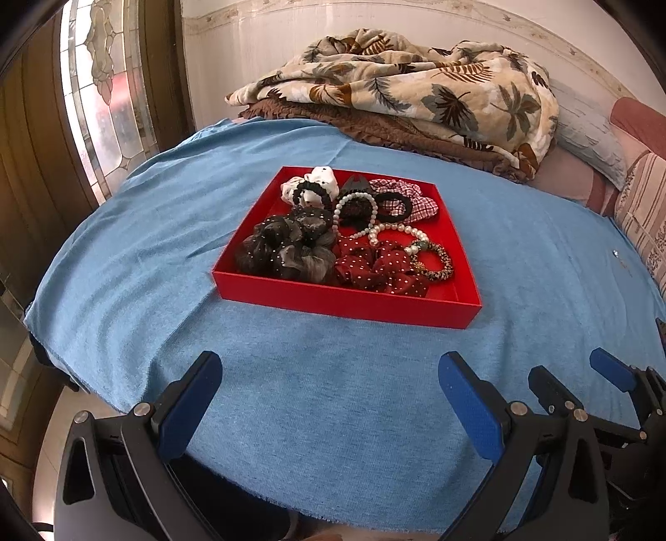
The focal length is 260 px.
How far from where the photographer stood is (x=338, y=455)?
147 mm

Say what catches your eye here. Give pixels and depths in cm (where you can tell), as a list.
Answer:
- blue bedspread (291, 375): 18.3 cm
- stained-glass window (96, 96)
- red tray (333, 298): 20.5 cm
- red dotted scrunchie (379, 266)
- brown blanket (396, 133): 54.0 cm
- leaf-print quilt (416, 92): 44.8 cm

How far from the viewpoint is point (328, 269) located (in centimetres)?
22.6

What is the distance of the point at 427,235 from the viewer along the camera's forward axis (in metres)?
0.31

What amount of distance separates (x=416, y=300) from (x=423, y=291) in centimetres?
1.4

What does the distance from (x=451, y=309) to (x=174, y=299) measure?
0.854 feet

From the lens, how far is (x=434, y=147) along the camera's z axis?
529mm

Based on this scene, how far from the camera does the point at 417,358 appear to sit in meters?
0.20

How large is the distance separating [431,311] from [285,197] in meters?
0.23

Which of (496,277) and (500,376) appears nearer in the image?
(500,376)

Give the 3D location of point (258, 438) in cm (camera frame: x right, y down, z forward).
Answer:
(-5.2, 11.4, 15.3)

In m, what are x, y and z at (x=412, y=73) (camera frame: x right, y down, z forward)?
(0.208, -0.524, 0.471)

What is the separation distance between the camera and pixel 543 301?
0.788 feet

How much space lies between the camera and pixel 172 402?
66 mm

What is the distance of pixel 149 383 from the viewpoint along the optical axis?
0.16m

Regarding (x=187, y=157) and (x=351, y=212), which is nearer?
(x=351, y=212)

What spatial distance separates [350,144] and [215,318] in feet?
1.68
